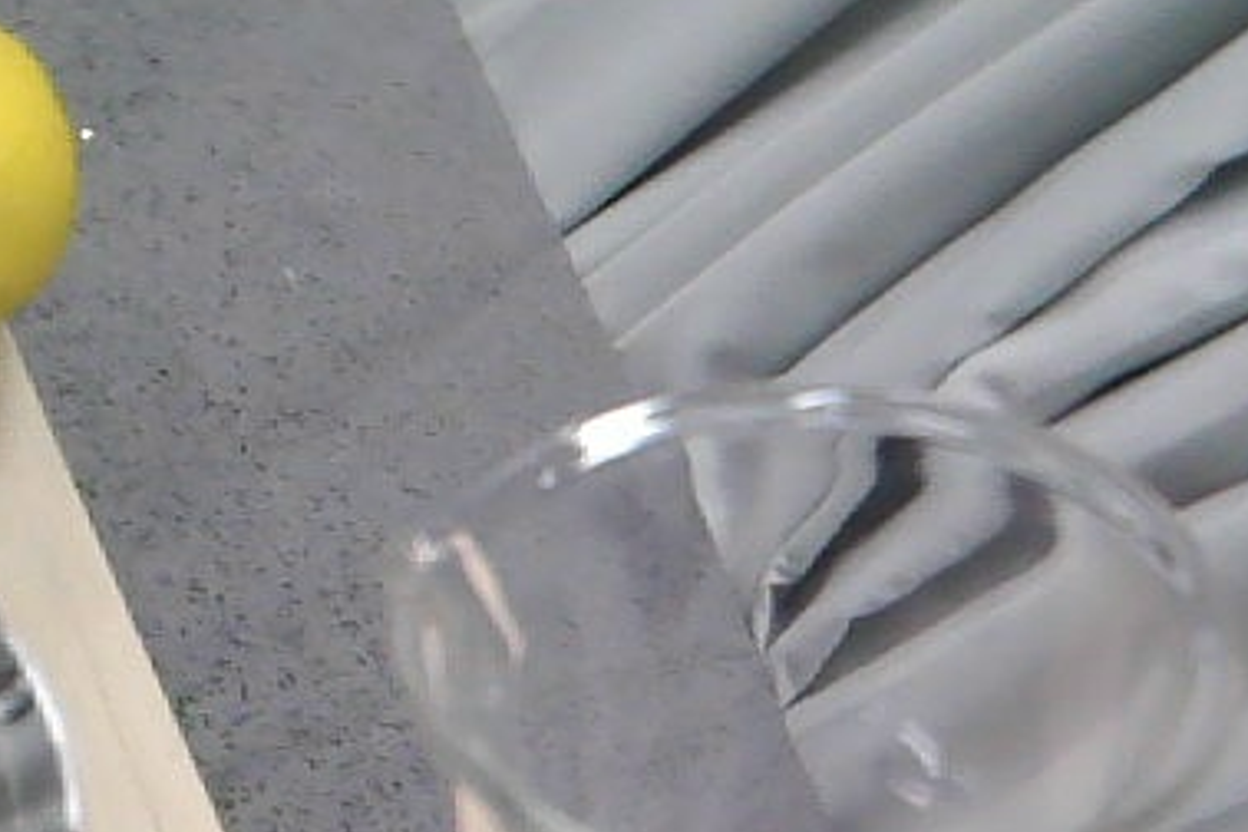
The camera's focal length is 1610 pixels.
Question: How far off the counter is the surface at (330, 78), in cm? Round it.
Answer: 0 cm.

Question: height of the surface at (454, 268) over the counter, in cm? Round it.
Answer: 0 cm.

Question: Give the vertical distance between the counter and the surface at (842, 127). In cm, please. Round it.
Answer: 14 cm.

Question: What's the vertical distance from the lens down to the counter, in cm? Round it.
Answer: 29 cm.

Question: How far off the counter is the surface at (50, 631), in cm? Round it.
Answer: 2 cm.

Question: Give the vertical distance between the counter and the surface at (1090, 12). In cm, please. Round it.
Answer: 24 cm.

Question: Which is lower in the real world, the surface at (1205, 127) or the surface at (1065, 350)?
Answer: The surface at (1065, 350).

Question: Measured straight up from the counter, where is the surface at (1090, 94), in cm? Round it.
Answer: 23 cm.

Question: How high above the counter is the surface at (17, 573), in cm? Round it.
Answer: 2 cm.

